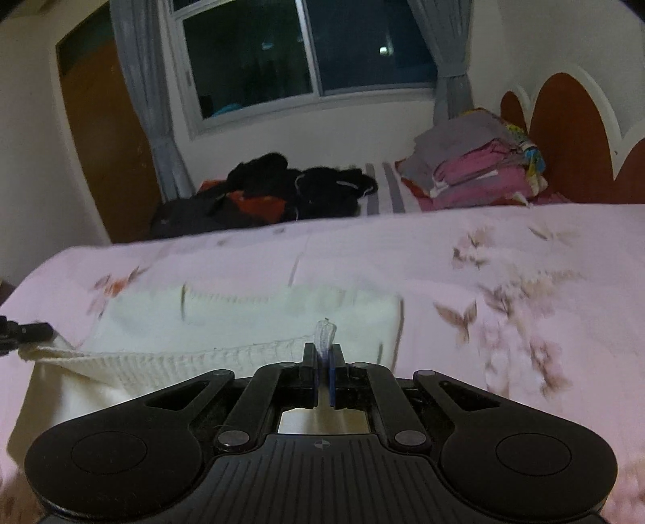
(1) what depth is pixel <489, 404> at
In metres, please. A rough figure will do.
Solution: 0.07 m.
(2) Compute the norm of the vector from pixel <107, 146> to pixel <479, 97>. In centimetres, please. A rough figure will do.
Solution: 270 cm.
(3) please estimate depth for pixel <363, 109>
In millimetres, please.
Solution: 1615 mm.
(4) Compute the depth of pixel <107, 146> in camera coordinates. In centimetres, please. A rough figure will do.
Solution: 177 cm.
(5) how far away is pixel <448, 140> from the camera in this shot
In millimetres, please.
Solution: 1256 mm.
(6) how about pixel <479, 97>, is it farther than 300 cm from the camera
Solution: No.
